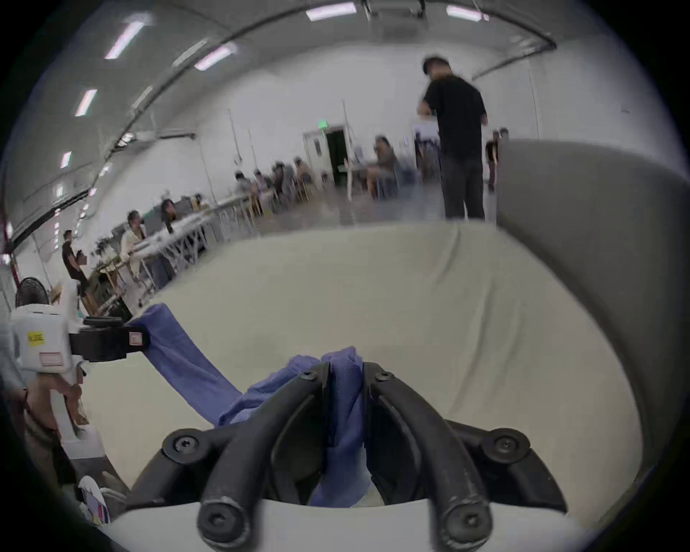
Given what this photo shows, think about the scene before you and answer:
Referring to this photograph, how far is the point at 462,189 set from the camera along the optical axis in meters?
1.232

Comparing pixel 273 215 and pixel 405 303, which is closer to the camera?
pixel 405 303

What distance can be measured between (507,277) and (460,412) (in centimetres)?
51.2

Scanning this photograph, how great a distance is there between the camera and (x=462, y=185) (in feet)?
3.990

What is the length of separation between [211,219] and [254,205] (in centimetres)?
377.9

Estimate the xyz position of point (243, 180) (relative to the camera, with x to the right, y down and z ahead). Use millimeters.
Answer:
(-2502, -2361, 4276)

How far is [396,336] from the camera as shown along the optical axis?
1.533 feet

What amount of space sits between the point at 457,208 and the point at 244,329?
1.504m

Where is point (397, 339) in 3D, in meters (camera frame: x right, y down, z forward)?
(0.125, 0.150, 0.461)

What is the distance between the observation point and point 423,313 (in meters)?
0.516

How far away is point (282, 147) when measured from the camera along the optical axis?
5.935m

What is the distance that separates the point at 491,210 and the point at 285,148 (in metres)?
6.413

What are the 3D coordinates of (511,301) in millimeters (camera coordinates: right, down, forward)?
(492, 75, 471)

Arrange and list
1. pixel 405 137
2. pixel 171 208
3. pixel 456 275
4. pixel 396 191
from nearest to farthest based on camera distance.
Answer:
pixel 456 275 → pixel 171 208 → pixel 396 191 → pixel 405 137

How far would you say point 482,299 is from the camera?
20.03 inches

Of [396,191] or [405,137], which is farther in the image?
[405,137]

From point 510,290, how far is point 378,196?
13.347 ft

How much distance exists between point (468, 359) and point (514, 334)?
0.158 meters

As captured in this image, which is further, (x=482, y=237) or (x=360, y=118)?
(x=360, y=118)

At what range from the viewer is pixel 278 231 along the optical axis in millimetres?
3248

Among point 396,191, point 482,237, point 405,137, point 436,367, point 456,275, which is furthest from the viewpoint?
point 405,137

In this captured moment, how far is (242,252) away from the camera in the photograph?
3.866 ft

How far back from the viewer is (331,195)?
18.013 ft
